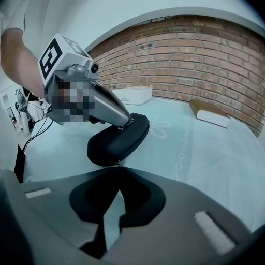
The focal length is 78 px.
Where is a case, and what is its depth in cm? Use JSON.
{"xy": [118, 137], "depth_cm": 11.9}
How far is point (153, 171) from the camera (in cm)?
11.8
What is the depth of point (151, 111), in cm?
34.5
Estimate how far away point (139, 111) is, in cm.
34.7
